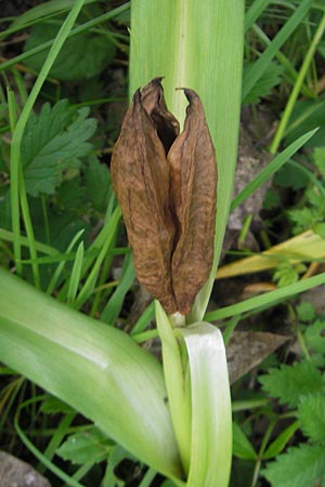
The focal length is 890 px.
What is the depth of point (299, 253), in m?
0.27
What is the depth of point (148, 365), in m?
0.21
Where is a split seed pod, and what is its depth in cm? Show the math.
Pixel: (167, 195)
Edge pixels: (156, 78), (180, 312)
Size in the image = sqrt((180 - 156)**2 + (312 - 78)**2) = 235 px
Real size ~ 4.9 cm
Distance from the camera = focal length * real size / size in the image = 890 * 4.9 / 235 = 18.6 cm
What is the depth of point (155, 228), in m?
0.19
